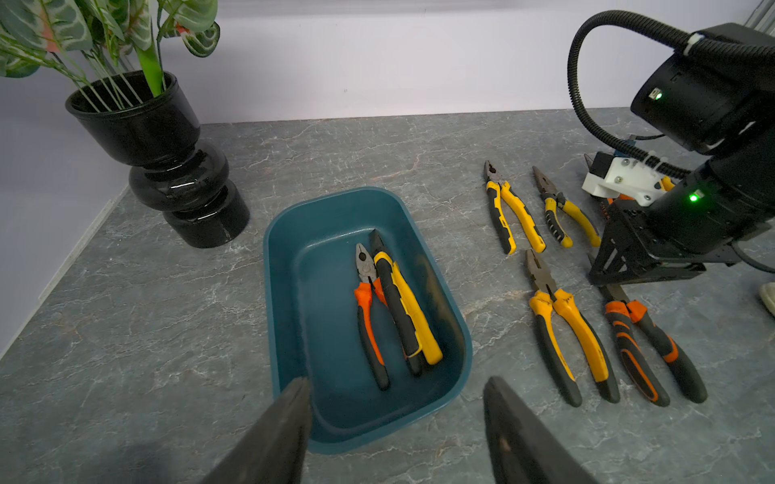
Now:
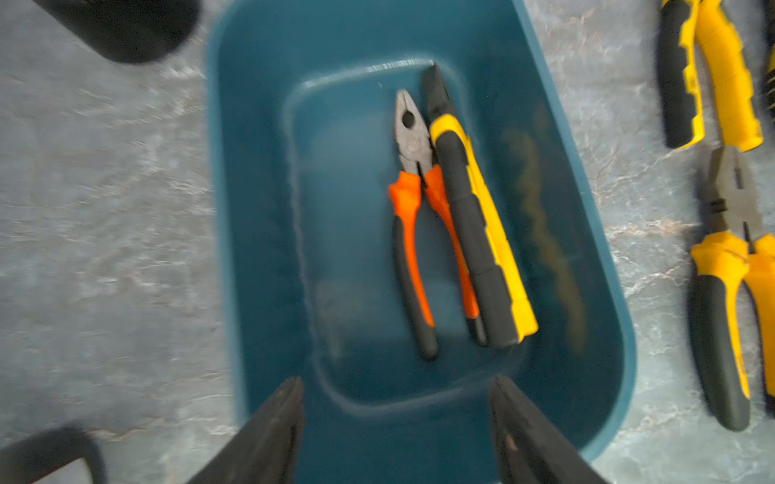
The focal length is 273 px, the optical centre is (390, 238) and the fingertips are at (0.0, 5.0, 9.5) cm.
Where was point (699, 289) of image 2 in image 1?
[537, 325]
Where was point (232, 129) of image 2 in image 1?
[272, 269]
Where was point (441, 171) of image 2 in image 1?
[380, 277]
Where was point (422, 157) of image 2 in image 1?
[371, 273]
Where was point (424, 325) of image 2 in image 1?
[379, 365]
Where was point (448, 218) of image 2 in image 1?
[386, 302]
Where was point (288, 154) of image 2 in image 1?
[296, 282]
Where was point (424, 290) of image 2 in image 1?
[377, 345]
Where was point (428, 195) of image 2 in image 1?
[376, 292]
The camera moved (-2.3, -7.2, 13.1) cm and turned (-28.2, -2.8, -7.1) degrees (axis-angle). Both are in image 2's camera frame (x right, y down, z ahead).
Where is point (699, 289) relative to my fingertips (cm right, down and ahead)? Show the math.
Match in image 1: (537, 325)
Lens distortion: small
With the camera's turn undone = (537, 325) rotated by (28.2, 2.8, 7.1) degrees = (544, 206)
Disparity in x = 544 - 699 = -155 px
Pixels from centre = 544 - 390 = 154 px
Depth = (focal length * move right - pixels from centre * move ahead) / disparity = (273 * (-2.3) - 154 * 13.1) / (-155) = (-627.9 - 2017.4) / (-155) = -2645.3 / (-155) = 17.1 cm
Right of the camera ≈ 19.4 cm
Down from the camera ≈ 3.0 cm
Offset = (right, down, depth) - fingertips = (19.4, 3.0, 17.1) - (0.0, 5.0, 9.5) = (19.4, -2.0, 7.6) cm
Is that point where the fingertips would close? no
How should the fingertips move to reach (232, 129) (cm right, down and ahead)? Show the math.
Match in image 1: (272, 269)
Lens distortion: small
With the camera's turn undone = (272, 269) rotated by (28.2, 2.8, 7.1) degrees = (284, 115)
Disparity in x = 284 - 232 = 52 px
Pixels from centre = 284 - 390 = -106 px
Depth = (focal length * move right - pixels from centre * move ahead) / disparity = (273 * (-2.3) - (-106) * 13.1) / 52 = (-627.9 - (-1388.6)) / 52 = 760.7 / 52 = 14.6 cm
Right of the camera ≈ -8.5 cm
Down from the camera ≈ -5.5 cm
Offset = (right, down, depth) - fingertips = (-8.5, -5.5, 14.6) - (0.0, 5.0, 9.5) = (-8.5, -10.5, 5.1) cm
Is that point where the fingertips would close? no
